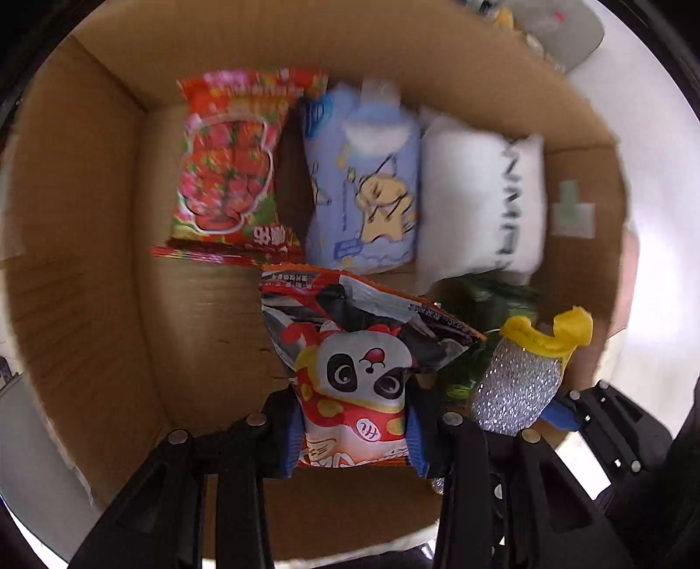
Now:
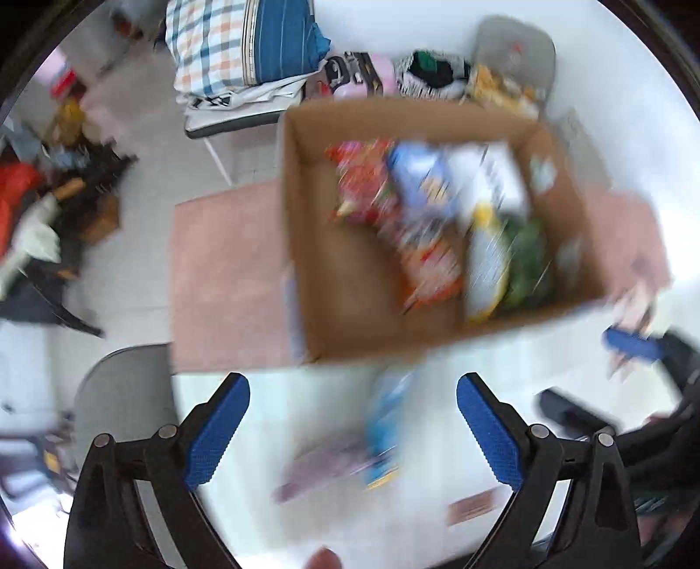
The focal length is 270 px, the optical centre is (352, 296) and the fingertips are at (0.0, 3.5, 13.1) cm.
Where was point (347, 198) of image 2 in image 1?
[188, 203]
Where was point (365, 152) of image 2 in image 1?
[260, 93]
